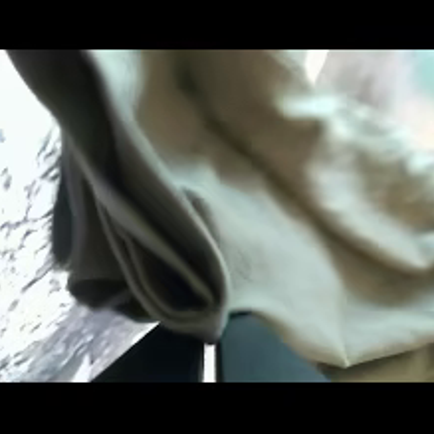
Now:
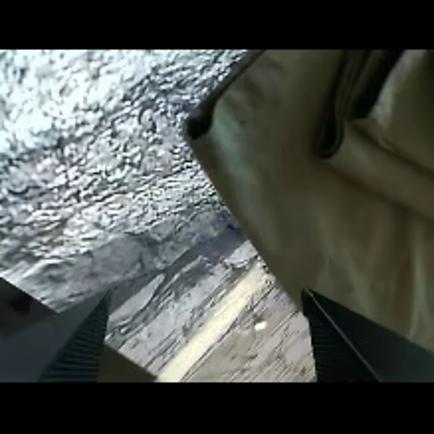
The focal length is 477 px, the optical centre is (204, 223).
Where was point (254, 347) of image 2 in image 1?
out of view
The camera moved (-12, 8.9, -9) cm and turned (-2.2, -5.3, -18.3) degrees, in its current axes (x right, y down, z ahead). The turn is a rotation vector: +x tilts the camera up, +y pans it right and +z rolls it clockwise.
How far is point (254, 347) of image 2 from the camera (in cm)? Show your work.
Same point in image 1: out of view, so can't triangulate
Estimated depth ≈ 30.5 cm
